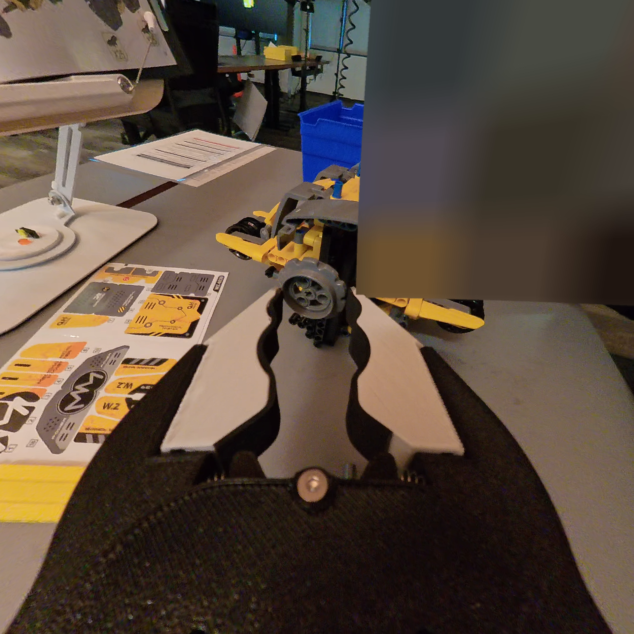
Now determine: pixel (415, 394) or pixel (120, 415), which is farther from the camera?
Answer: Pixel (120, 415)
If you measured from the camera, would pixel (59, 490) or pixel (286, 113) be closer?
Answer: Pixel (59, 490)
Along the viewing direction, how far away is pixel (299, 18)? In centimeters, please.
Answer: 468.2 centimeters
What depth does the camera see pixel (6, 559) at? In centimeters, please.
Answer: 12.6 centimeters
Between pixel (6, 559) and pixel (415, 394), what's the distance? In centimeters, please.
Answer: 20.4 centimeters
